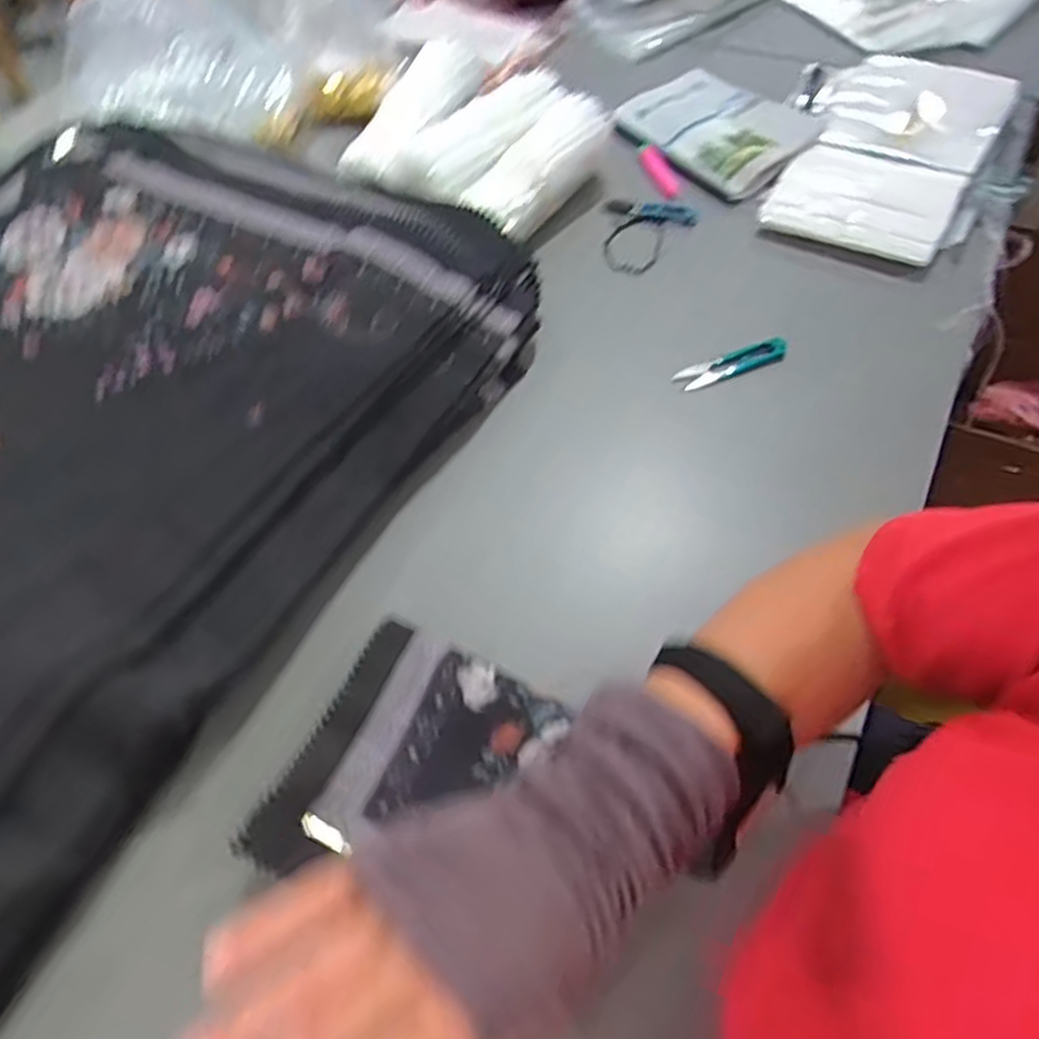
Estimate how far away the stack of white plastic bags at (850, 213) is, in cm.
82.2
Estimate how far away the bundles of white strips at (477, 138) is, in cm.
83.4
